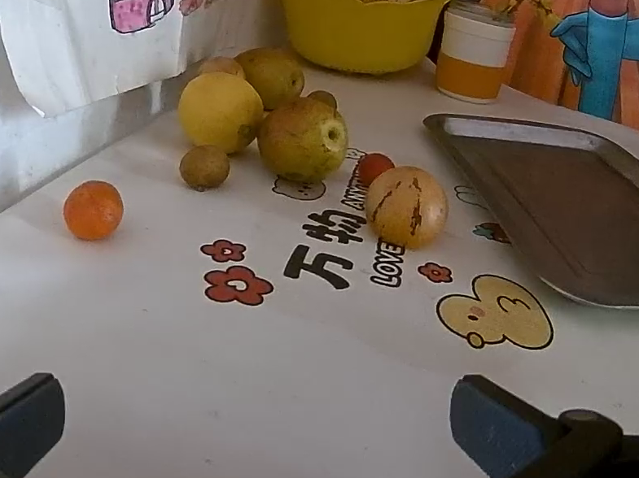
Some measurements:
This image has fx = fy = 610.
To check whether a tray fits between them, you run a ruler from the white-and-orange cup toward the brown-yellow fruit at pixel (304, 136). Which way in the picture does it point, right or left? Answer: left
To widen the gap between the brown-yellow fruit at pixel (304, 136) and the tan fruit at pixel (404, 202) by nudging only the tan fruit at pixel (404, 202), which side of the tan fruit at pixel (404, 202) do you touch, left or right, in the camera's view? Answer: left
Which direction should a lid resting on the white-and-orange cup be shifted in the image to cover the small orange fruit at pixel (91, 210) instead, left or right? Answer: left
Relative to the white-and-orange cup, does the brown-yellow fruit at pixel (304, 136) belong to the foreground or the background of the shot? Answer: the foreground
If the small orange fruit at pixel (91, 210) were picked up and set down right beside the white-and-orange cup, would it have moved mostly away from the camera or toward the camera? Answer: away from the camera
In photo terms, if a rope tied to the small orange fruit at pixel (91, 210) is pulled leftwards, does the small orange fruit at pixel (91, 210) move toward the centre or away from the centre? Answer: away from the centre
